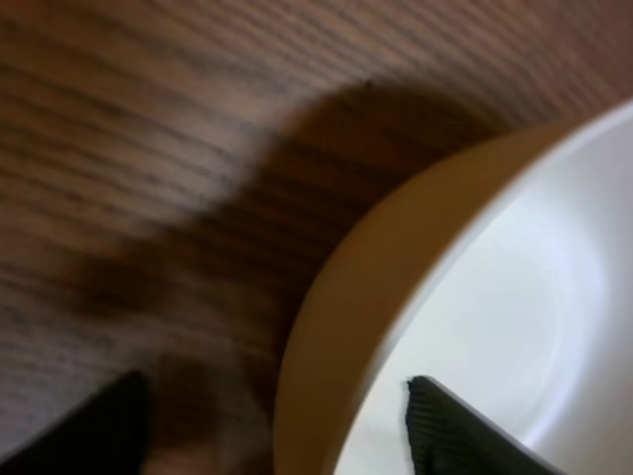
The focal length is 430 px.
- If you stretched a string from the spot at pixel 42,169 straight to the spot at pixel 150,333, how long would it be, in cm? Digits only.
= 5.1
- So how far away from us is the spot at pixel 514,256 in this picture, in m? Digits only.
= 0.146
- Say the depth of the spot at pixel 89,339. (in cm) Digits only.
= 11.0
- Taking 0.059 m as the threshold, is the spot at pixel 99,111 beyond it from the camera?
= Yes
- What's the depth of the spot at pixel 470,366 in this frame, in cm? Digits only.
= 15.3
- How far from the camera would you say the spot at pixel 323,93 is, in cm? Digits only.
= 12.1
